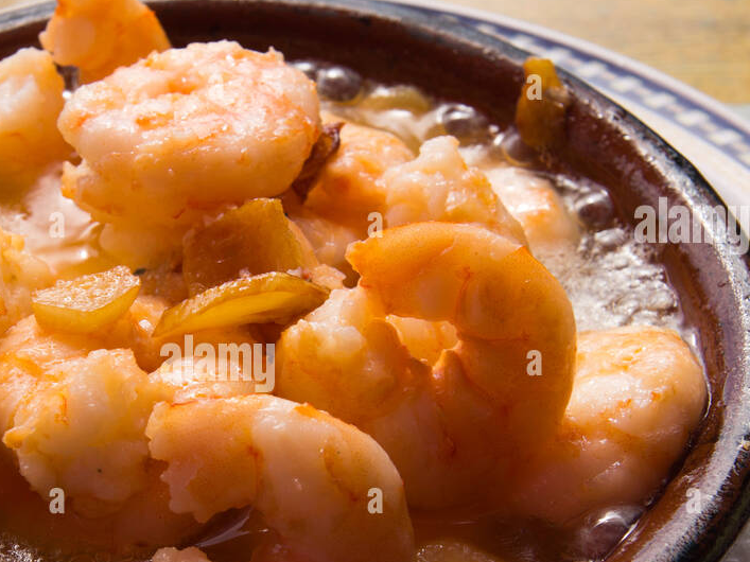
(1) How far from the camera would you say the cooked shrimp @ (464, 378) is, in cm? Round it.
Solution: 25 cm
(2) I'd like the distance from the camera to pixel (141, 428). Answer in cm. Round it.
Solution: 25 cm
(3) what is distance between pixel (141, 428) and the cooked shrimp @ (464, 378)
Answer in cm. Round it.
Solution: 5 cm
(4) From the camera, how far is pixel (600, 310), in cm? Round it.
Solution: 29 cm
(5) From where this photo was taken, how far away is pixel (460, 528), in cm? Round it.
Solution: 26 cm
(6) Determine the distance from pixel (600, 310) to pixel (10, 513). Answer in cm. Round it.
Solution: 10 cm
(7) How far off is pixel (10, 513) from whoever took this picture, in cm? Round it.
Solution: 26 cm
